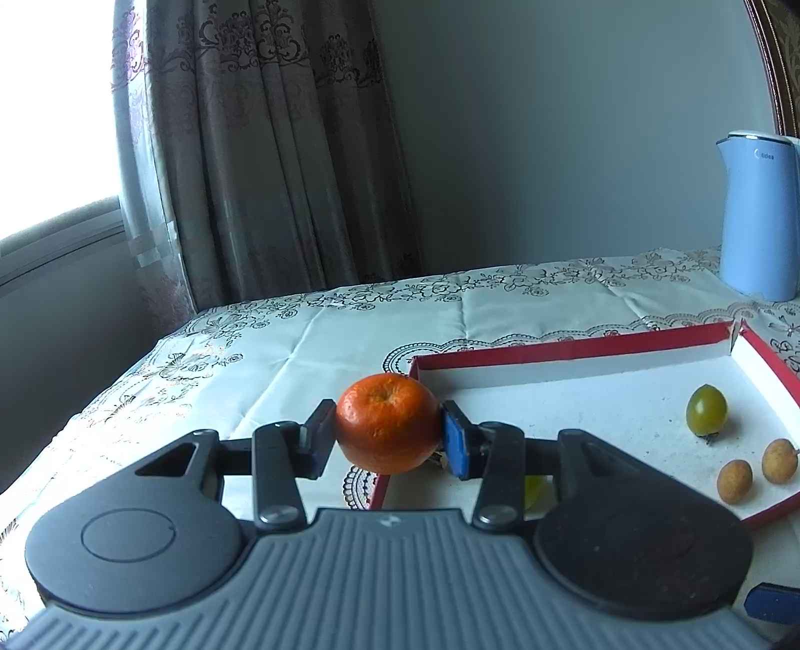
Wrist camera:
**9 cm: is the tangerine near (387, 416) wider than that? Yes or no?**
no

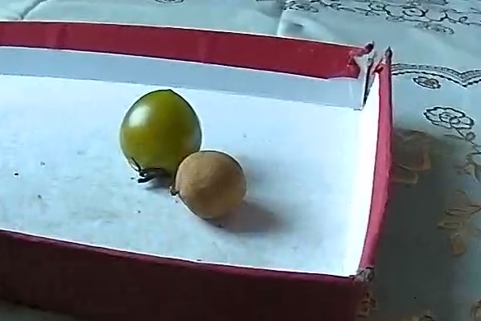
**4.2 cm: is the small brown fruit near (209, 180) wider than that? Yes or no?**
no

